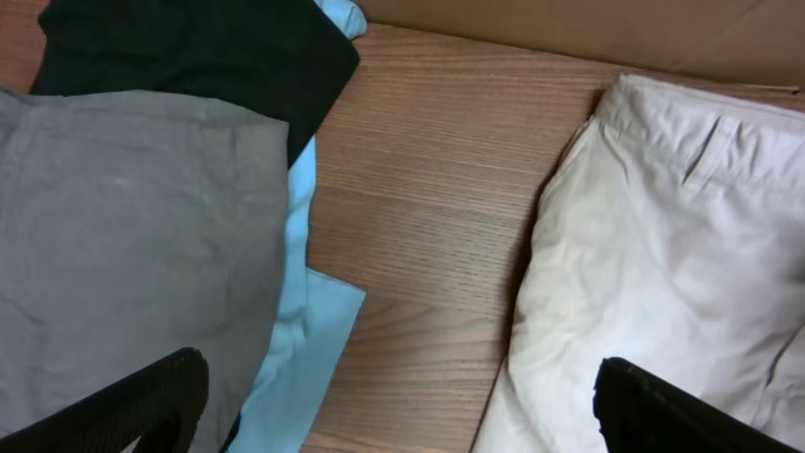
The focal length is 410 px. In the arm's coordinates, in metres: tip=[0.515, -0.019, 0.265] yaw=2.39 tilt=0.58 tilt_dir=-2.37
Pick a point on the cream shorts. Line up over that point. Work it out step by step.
Cream shorts: pixel (663, 287)
Spot straight below the gripper: (393, 304)
Gap right in the image ~ 0.236 m
Gap up in the image ~ 0.017 m
Image right, in the arm's axes = (cos(yaw), sin(yaw)) = (cos(2.39), sin(2.39)) = (-0.731, 0.683)
Image up, in the arm's axes = (-sin(yaw), cos(yaw)) = (-0.683, -0.731)
Move = gap right * image right + gap up * image up = 0.236 * (-0.731, 0.683) + 0.017 * (-0.683, -0.731) = (-0.184, 0.149) m
Target = tip + move = (0.515, -0.019) + (-0.184, 0.149) = (0.331, 0.130) m
Distance to move = sqrt((-0.184)**2 + 0.149**2) = 0.237 m
Lined up before the move (within 0.02 m)? 0.237 >= 0.02, so no
